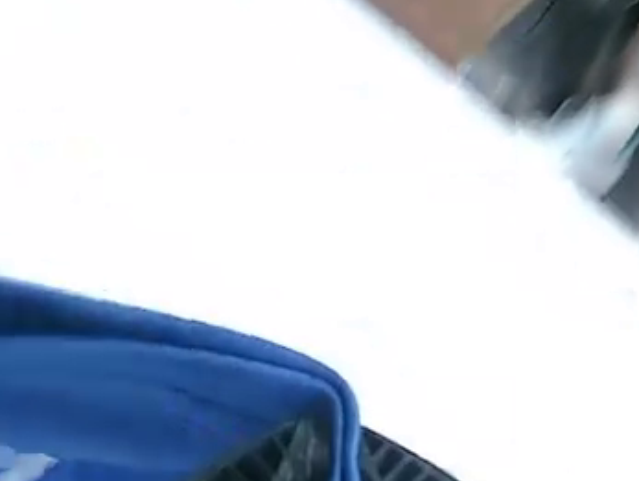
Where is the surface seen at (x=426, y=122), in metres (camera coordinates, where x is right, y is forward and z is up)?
(0.052, 0.406, 0.057)

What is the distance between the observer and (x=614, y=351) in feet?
1.318

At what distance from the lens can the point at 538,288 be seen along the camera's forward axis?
396mm

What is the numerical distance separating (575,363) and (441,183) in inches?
4.27

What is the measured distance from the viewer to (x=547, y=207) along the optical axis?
419mm

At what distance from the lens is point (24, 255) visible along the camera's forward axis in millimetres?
306

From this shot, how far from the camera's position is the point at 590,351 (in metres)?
0.395

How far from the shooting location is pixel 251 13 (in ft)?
1.268

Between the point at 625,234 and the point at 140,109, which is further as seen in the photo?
the point at 625,234

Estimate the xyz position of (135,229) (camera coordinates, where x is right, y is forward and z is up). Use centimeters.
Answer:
(-7.0, 32.6, 0.4)

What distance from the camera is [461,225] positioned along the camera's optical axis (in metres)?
0.391

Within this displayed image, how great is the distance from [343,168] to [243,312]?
86 millimetres

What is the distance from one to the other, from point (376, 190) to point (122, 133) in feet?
0.366

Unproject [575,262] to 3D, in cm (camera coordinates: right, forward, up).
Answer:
(12.9, 41.3, -1.1)

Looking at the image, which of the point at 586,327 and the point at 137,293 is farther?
the point at 586,327

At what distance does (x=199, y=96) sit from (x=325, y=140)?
2.25 inches

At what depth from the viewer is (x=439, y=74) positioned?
42.1cm

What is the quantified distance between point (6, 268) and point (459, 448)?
0.192 m

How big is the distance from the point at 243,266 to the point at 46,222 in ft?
0.244

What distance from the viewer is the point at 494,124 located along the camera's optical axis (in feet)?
1.388

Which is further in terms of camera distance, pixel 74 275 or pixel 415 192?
pixel 415 192
